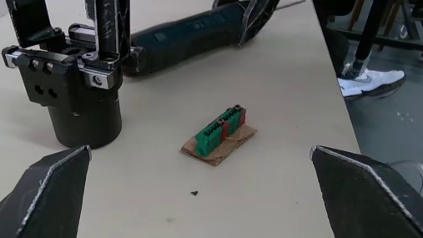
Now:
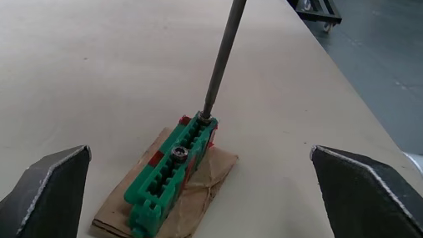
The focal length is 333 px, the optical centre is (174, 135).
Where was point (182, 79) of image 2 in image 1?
[235, 91]
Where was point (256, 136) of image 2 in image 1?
[269, 122]
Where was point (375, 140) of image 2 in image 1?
[339, 131]
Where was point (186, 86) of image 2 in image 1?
[237, 95]
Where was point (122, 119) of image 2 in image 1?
[199, 108]
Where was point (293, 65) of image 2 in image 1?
[307, 87]
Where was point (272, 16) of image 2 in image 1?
[307, 54]
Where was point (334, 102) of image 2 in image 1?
[324, 109]
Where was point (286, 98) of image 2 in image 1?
[294, 105]
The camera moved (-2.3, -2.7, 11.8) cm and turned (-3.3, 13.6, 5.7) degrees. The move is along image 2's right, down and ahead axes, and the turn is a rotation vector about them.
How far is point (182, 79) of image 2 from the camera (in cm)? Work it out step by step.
Same point in image 1: (235, 91)
Lens distortion: small
With the camera's turn undone = (235, 91) rotated by (3.3, -13.6, -5.7) degrees = (150, 70)
Parallax in x = 150 - 182 = -32 px
Pixels from centre = 150 - 174 = -24 px
Depth = (focal length * move right - pixels from centre * move ahead) / parallax = (333 * (-2.3) - (-24) * 11.8) / (-32) = (-765.9 - (-283.2)) / (-32) = -482.7 / (-32) = 15.1 cm
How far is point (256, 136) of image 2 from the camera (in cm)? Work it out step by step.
Same point in image 1: (269, 122)
Lens distortion: small
With the camera's turn undone = (269, 122) rotated by (3.3, -13.6, -5.7) degrees = (185, 98)
Parallax in x = 185 - 256 = -71 px
Pixels from centre = 185 - 174 = 11 px
Depth = (focal length * move right - pixels from centre * move ahead) / parallax = (333 * (-2.3) - 11 * 11.8) / (-71) = (-765.9 - 129.8) / (-71) = -895.7 / (-71) = 12.6 cm
